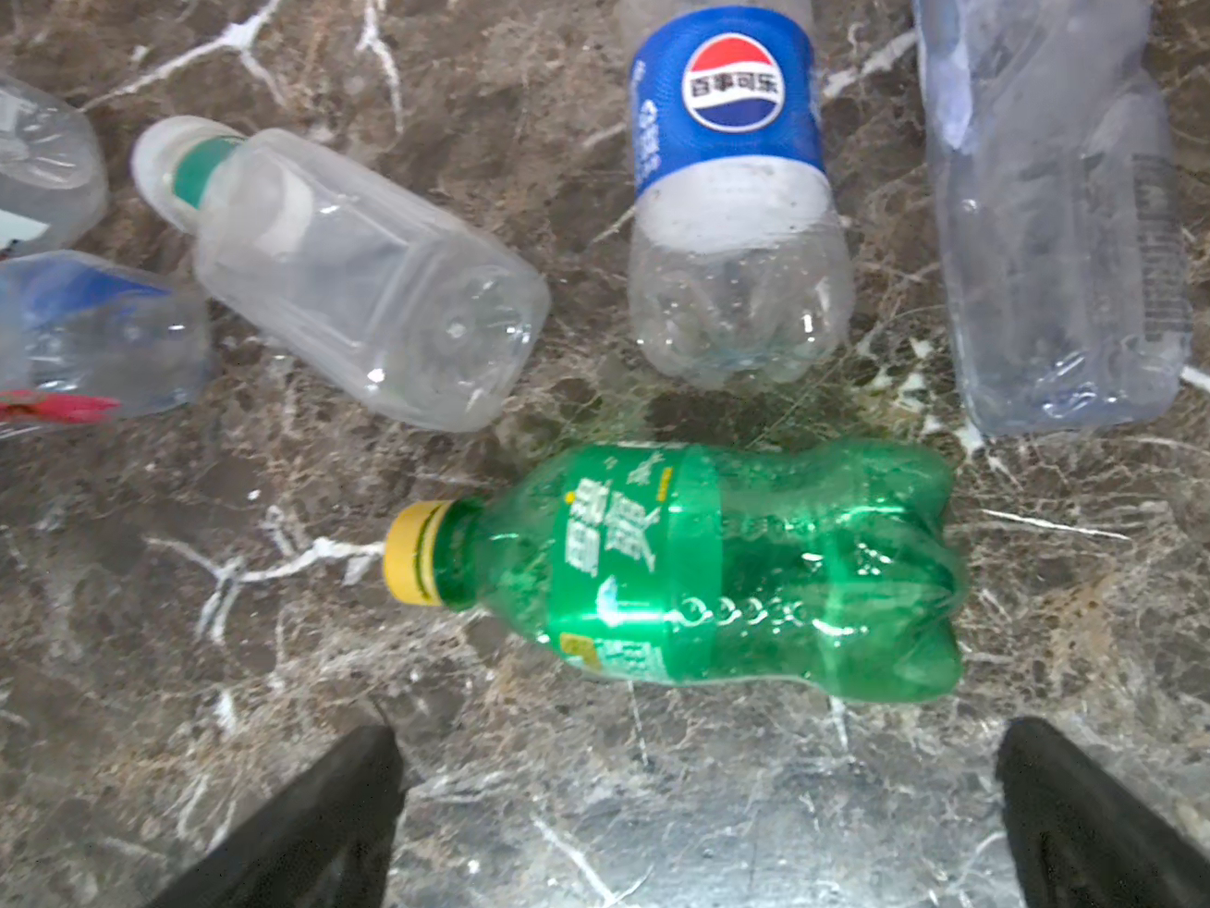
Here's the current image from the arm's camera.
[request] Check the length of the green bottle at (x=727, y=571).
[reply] That's around 15.9 centimetres.
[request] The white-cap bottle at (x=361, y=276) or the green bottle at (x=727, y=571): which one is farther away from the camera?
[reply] I'd go with the white-cap bottle.
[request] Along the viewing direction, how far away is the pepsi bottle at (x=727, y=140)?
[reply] The camera is 15.9 centimetres from the pepsi bottle at (x=727, y=140).
